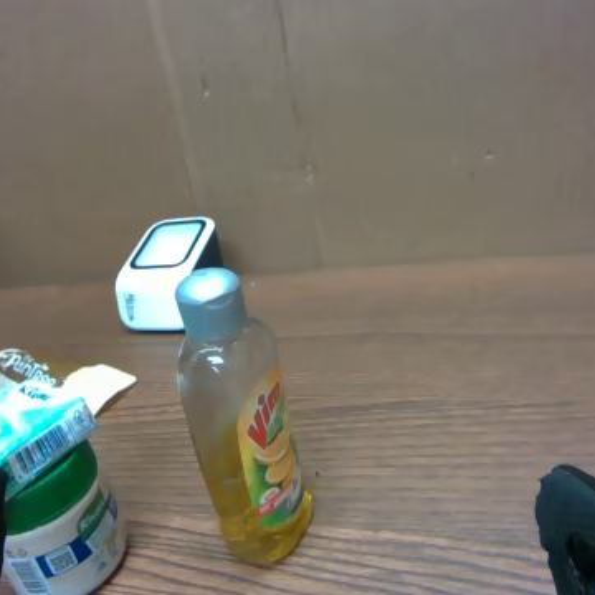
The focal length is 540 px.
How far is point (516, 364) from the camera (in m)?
0.414
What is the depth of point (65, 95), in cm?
64.5
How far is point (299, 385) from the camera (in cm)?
44.1
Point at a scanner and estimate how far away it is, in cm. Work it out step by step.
Pixel: (166, 273)
Opposite edges: (133, 329), (203, 217)
Size in pixels = √((203 − 133)² + (329 − 217)²) = 132 px
Actual size ≈ 14.7 cm
Distance = focal length × actual size / size in pixels = 540 × 14.7 / 132 = 60.1 cm
